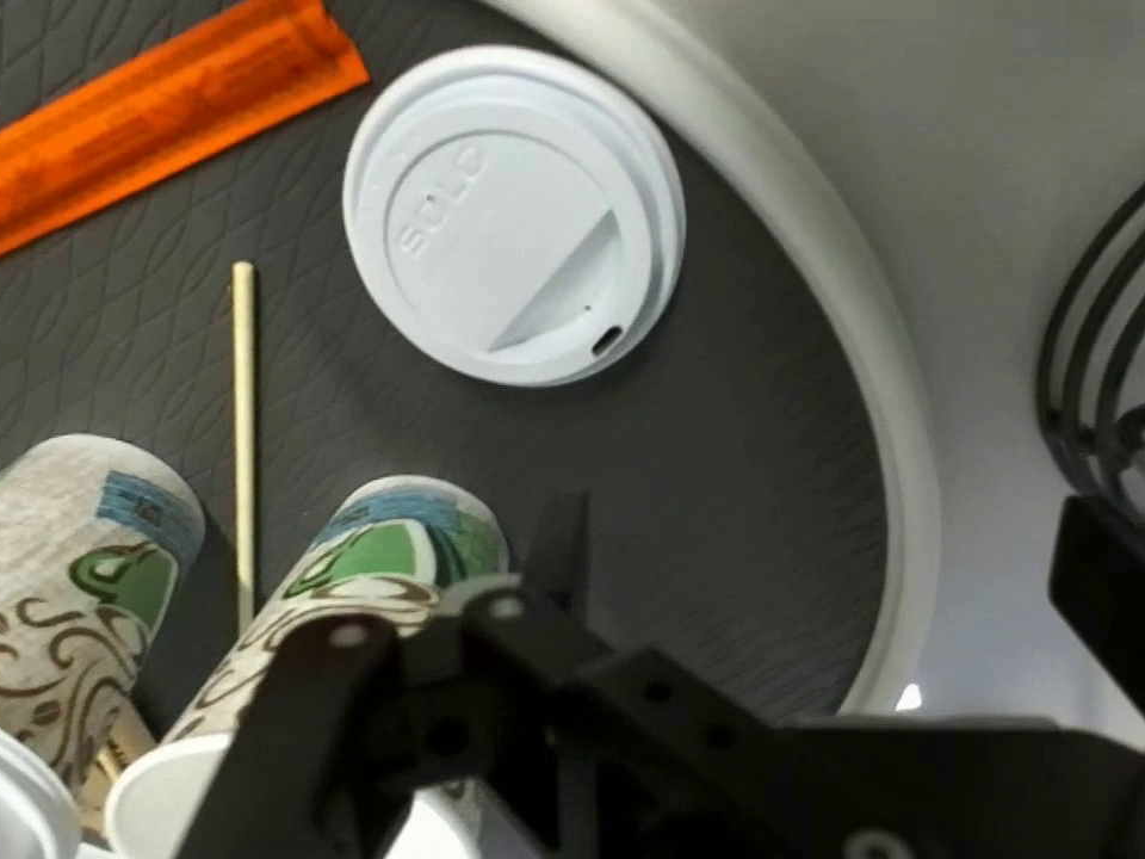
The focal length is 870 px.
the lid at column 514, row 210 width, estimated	9.0 centimeters
